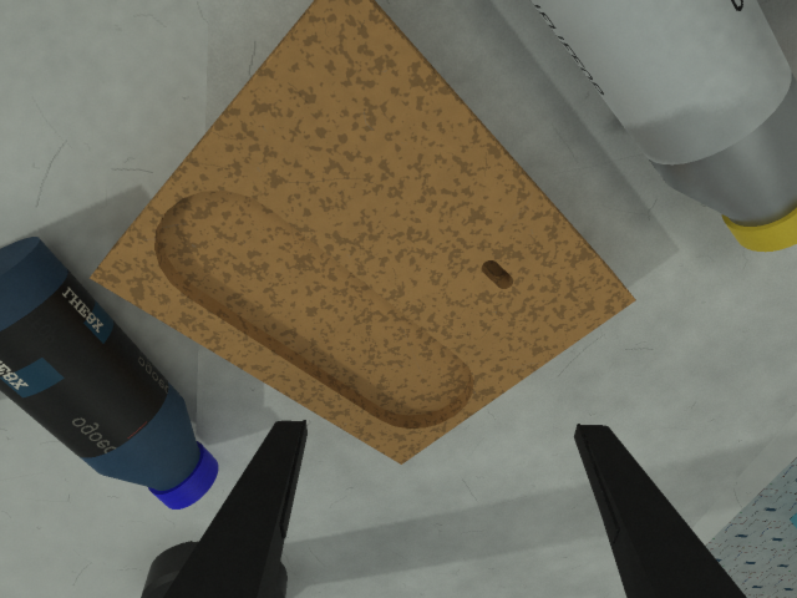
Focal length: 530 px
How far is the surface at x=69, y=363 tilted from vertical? 47°
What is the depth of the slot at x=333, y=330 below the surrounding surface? 0.3 inches
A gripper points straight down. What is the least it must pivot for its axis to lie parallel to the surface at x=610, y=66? 34°
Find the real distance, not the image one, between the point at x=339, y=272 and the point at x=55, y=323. 4.1 inches
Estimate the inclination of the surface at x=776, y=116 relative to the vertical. 71°
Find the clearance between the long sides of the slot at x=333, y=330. 2.0 inches
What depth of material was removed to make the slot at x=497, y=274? 0.4 inches
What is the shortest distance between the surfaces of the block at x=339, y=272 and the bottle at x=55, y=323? 0.4 inches
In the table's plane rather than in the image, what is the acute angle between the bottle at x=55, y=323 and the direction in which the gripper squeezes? 69°
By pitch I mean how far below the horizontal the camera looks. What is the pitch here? 55°
